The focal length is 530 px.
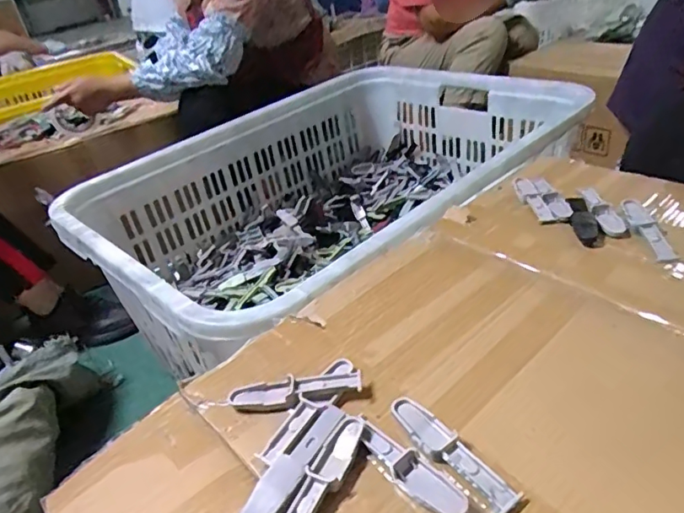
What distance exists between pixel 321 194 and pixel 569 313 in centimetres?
84.1

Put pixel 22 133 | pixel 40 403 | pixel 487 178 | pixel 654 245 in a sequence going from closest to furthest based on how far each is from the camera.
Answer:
pixel 654 245 → pixel 487 178 → pixel 40 403 → pixel 22 133

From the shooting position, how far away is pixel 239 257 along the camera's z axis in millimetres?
1052

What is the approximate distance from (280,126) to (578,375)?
0.880m

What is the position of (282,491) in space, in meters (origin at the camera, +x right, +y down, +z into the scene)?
(-0.038, 0.150, 0.340)

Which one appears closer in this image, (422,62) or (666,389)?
(666,389)

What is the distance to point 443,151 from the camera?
1205 millimetres

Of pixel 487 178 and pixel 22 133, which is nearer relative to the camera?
pixel 487 178

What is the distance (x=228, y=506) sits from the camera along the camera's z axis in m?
0.345

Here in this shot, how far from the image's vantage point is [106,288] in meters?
1.293

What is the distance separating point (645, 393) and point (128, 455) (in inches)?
14.97

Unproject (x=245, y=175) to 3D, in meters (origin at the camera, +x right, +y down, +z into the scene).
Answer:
(-0.199, -0.167, 1.097)

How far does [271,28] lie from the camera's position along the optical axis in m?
1.339

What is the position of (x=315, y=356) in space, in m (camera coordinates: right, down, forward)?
(-0.022, 0.086, 0.456)

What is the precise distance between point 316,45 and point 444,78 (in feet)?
1.227

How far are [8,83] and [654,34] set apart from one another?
72.07 inches

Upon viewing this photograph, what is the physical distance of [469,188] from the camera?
704 mm

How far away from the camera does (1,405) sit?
78.7 cm

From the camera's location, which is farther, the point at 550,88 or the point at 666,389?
the point at 550,88

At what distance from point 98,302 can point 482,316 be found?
0.972m

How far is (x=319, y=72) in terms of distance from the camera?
1.386 meters

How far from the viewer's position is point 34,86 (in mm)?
1670

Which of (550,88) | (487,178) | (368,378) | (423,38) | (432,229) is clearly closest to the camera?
(368,378)
